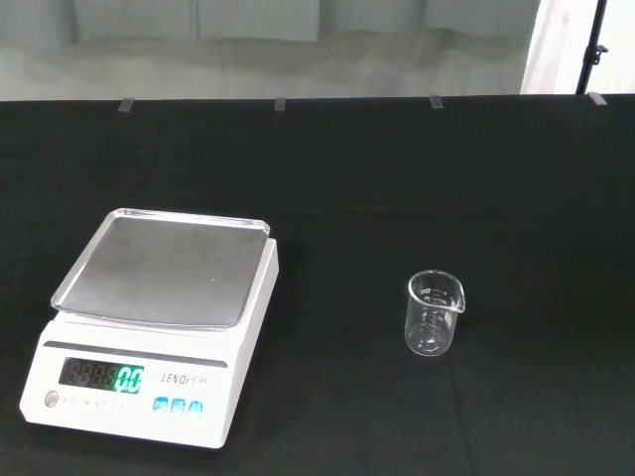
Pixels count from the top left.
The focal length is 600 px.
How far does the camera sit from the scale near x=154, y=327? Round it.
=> 0.57m
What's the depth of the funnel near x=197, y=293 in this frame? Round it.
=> I can't tell, because I don't see any funnel.
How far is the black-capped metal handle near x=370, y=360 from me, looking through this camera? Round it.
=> I'd need a view that shows the black-capped metal handle, and this one doesn't.
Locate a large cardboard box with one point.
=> I'd need a view that shows the large cardboard box, and this one doesn't.
